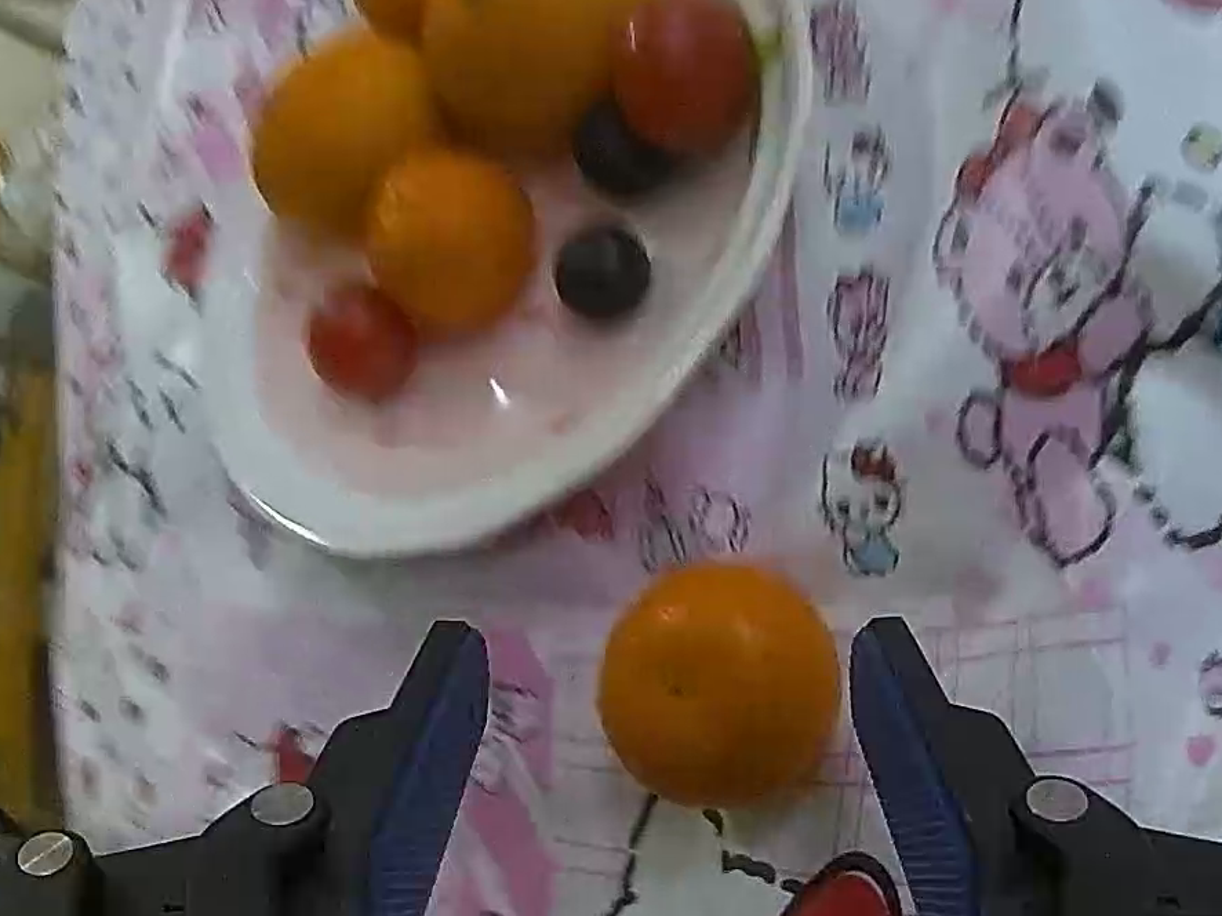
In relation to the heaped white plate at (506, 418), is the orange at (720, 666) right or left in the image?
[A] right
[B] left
[A]
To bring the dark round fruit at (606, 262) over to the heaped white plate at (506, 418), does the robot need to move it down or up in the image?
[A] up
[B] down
[B]
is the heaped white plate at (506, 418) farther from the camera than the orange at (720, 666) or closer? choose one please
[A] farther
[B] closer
[A]
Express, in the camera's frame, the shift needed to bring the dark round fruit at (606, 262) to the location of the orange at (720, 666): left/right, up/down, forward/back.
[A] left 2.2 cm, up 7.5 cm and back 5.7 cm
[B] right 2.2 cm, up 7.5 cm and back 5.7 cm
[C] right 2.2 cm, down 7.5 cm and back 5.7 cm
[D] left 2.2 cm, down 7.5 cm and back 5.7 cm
[C]
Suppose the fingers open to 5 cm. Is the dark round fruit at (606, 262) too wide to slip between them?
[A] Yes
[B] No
[B]
